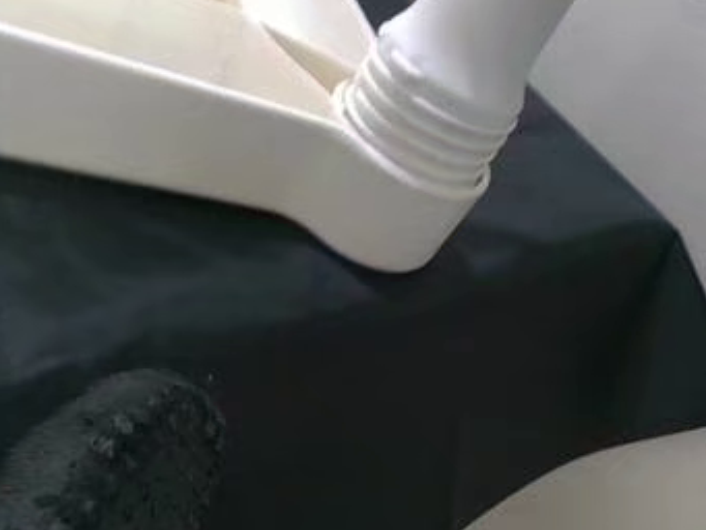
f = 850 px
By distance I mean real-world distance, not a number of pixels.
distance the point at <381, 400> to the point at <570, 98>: 27 cm
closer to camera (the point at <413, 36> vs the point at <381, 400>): the point at <413, 36>
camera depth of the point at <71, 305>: 25 cm
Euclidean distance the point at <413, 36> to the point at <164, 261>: 11 cm
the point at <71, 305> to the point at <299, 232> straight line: 9 cm
